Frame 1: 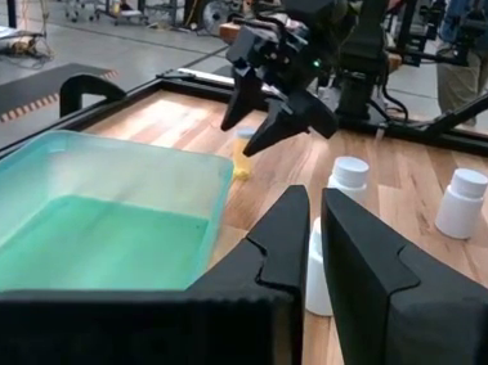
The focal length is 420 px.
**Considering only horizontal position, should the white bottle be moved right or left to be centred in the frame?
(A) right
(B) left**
(B) left

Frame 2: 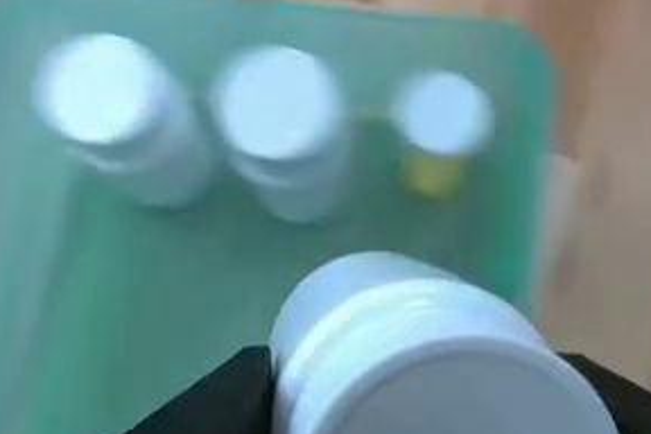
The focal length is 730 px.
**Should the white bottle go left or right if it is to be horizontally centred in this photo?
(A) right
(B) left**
(A) right

